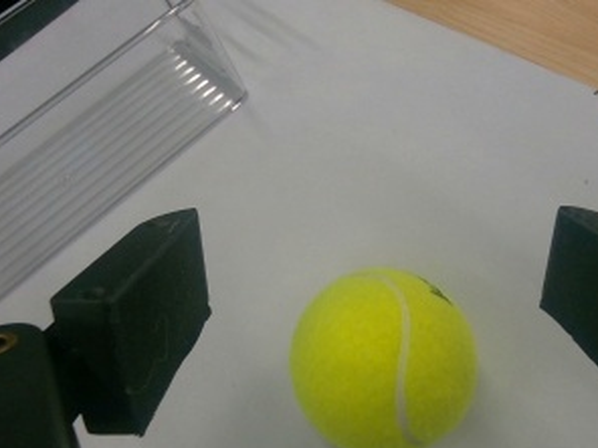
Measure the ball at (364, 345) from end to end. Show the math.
True span ≈ 6.2 cm
Opposite edges: (316, 297), (450, 431)
Span in pixels = sqrt((450 - 316)^2 + (431 - 297)^2) = 190 px
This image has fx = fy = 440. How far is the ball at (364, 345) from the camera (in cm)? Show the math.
Distance from the camera = focal length * true span / span in pixels = 440 * 6.2 / 190 = 14.4 cm
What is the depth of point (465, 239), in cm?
21.2
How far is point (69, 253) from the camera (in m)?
0.26
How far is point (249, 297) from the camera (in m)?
0.22
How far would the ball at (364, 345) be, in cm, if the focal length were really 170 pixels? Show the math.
Distance from the camera = focal length * true span / span in pixels = 170 * 6.2 / 190 = 5.5 cm
